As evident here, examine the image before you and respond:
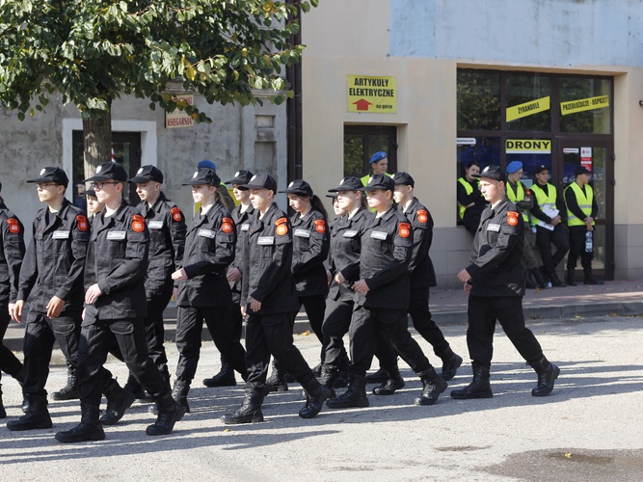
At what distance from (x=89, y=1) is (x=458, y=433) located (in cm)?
903

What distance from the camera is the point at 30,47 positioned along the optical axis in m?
21.2

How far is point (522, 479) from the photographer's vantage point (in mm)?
11288

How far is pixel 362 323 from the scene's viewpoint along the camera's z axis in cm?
1530

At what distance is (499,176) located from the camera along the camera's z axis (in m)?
16.0

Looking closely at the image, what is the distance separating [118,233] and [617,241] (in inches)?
902

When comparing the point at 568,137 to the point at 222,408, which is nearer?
the point at 222,408

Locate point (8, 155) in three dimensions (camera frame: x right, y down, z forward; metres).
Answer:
(-4.35, -1.18, 27.12)

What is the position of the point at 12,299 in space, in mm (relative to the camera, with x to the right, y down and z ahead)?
(-2351, 443, 14850)

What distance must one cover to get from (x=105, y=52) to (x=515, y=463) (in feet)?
35.2

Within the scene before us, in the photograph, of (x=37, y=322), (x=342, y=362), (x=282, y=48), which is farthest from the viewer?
(x=282, y=48)

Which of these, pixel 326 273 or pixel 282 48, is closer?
pixel 326 273

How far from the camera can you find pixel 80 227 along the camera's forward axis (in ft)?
46.2

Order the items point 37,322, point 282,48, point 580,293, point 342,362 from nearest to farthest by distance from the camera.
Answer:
point 37,322
point 342,362
point 282,48
point 580,293

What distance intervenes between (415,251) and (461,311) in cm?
913

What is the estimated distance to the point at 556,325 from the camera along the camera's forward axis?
82.3 ft

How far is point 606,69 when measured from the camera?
3418 cm

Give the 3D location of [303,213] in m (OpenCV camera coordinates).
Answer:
(-0.16, -0.24, 16.96)

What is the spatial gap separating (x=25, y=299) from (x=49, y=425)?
973 millimetres

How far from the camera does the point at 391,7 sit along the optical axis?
31.3 metres

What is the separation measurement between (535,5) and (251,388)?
19692mm

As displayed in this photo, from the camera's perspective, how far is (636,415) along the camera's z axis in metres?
14.6

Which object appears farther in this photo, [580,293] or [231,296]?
[580,293]
